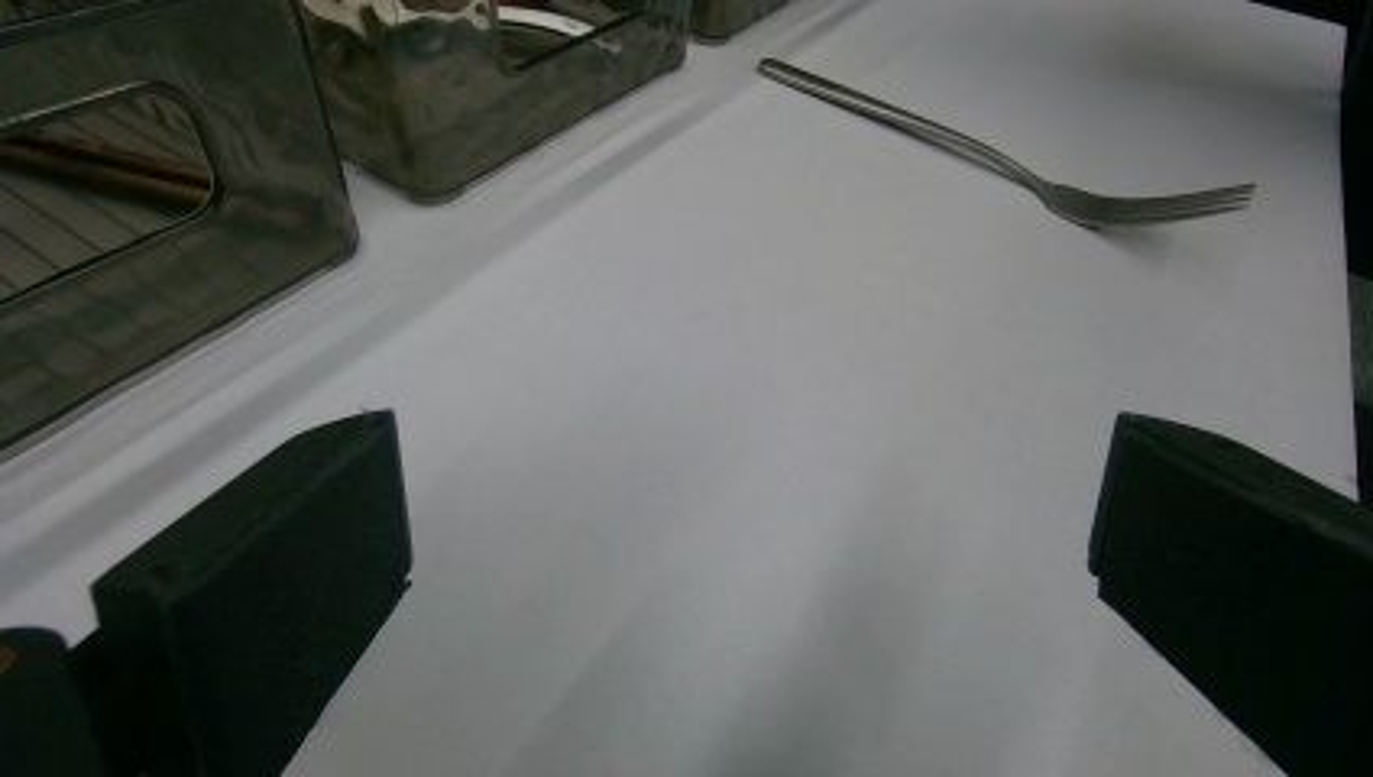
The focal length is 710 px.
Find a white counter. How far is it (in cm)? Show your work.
Pixel: (778, 403)
Edge pixels: (131, 388), (1348, 388)
Size in the image = 1348 - 131 = 1217 px
Real size ~ 33.8 cm
Depth = focal length * real size / size in the image = 710 * 33.8 / 1217 = 19.7 cm
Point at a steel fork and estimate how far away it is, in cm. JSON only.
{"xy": [1083, 205], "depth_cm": 25.5}
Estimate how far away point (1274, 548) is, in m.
0.06
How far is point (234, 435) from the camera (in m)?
0.16
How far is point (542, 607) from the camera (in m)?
0.14
